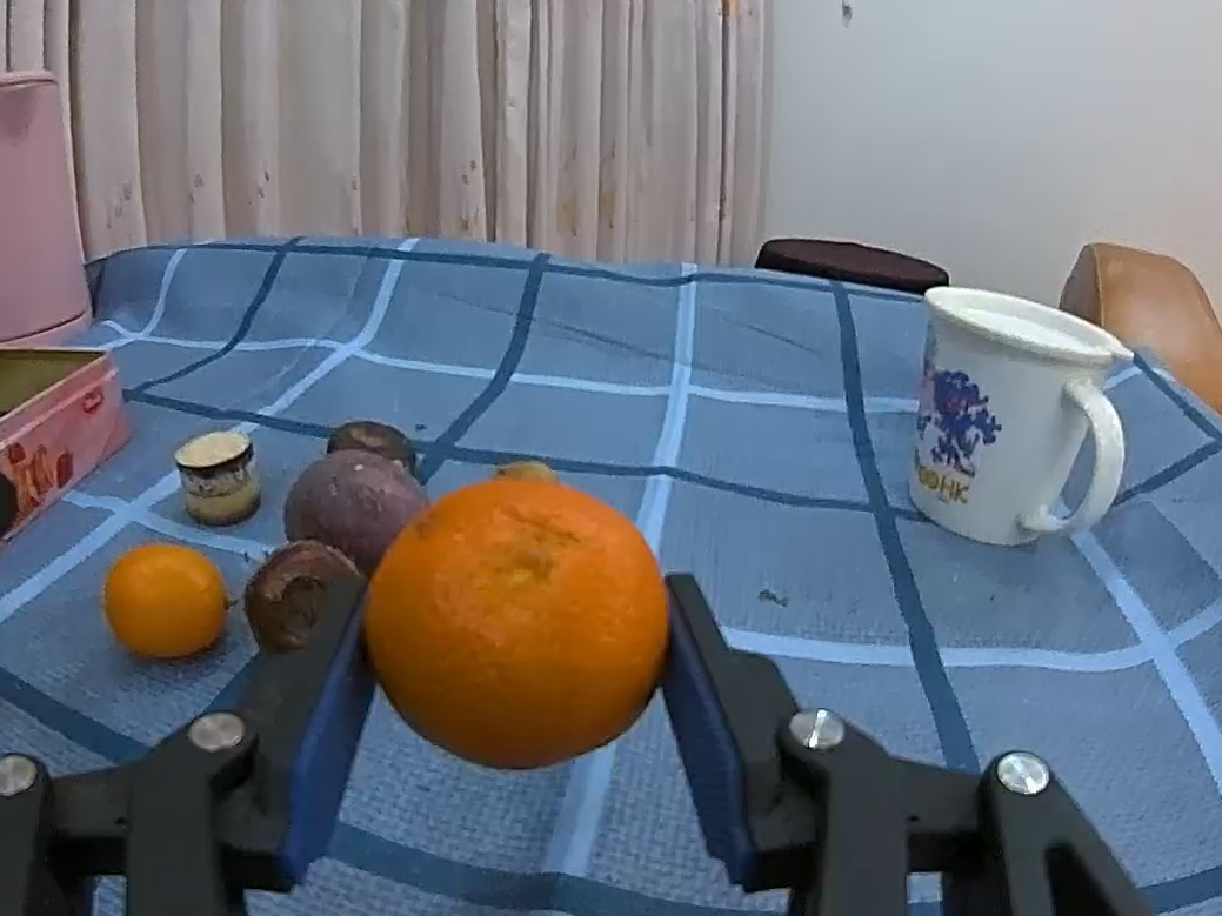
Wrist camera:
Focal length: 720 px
true width of the large orange located at (516, 617) ... 4 cm
camera range to the pink container located at (6, 214) ... 45 cm
depth of the large orange located at (516, 617) ... 9 cm
